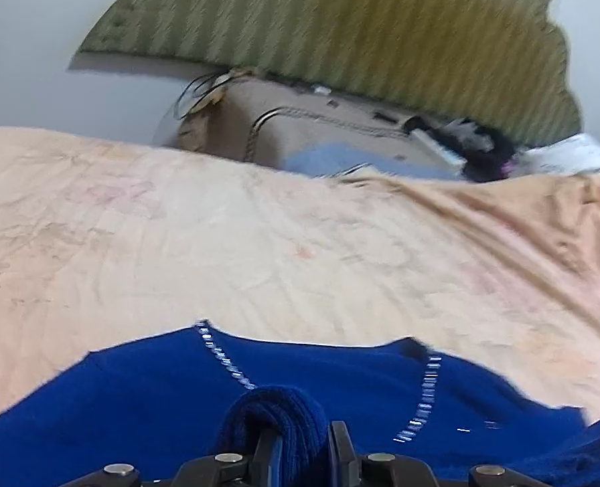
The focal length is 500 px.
the olive scalloped padded headboard at x=377, y=1 observed depth (inches) ... 54.7
3D dist the olive scalloped padded headboard at x=377, y=1 to point x=554, y=354 (inches) ... 48.8
point x=554, y=354 z distance from camera (inches) ... 19.6
point x=164, y=63 observed depth (inches) ... 50.5
